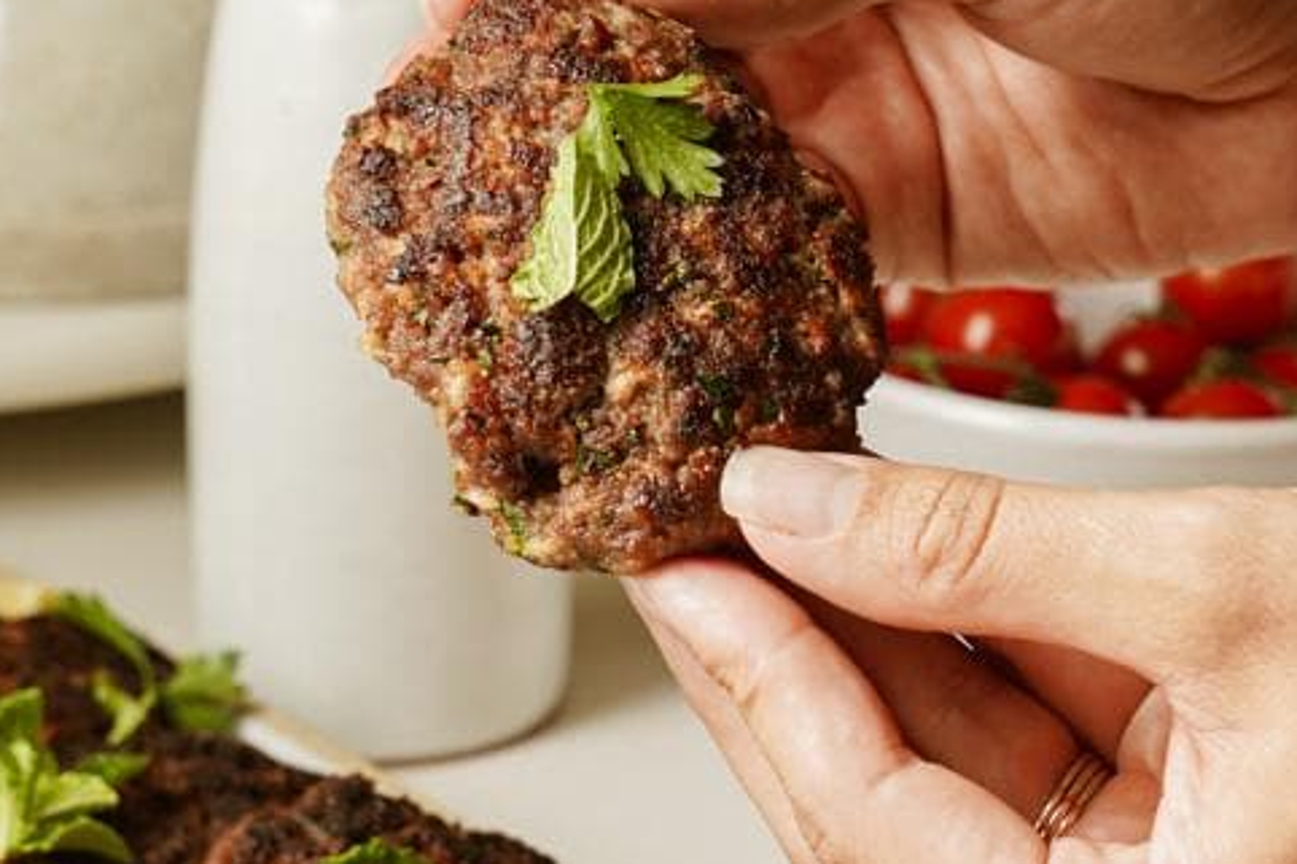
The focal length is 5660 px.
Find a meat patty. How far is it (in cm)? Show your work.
Position in the image: (569, 367)
Edge pixels: (431, 49), (735, 534)
Size in the image = √((735 − 431)² + (534 − 49)²) = 572 px
True size ≈ 9.3 cm
Distance from the camera = focal length × true size ÷ size in the image = 5660 × 9.3 ÷ 572 = 92.0 cm
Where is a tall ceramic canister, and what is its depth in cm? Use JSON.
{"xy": [278, 308], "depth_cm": 109.2}
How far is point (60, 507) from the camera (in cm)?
122.7
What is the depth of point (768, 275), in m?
0.916
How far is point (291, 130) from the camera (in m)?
1.083
